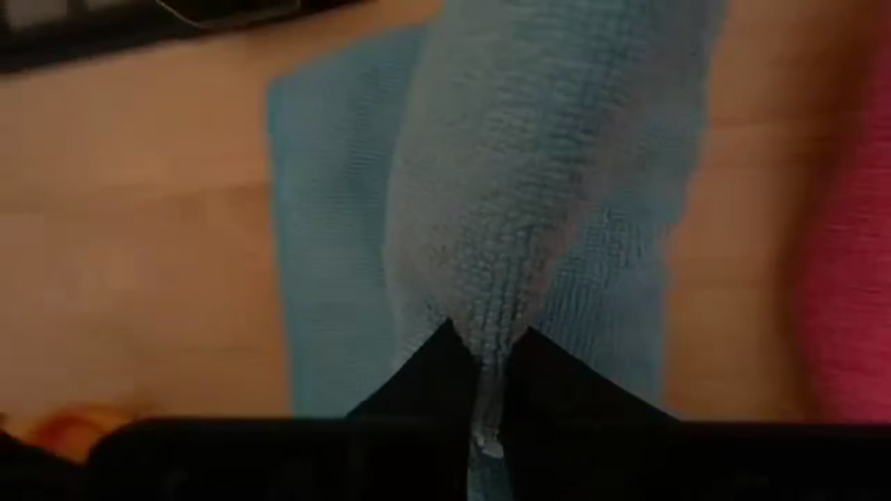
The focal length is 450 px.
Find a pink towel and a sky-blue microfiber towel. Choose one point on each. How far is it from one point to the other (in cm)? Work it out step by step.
Pink towel: pixel (842, 312), depth ≈ 11.9 cm
Sky-blue microfiber towel: pixel (412, 187), depth ≈ 13.9 cm
Difference in the image plane ≈ 12.2 cm
Depth difference = 13.9 − 11.9 = 2.0 cm
Straight-line distance = √(difference in the image plane² + depth difference²) = √(12.2² + 2.0²) = 12.4 cm
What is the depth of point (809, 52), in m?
0.120
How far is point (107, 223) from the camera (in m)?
0.180
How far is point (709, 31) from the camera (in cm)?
12.5
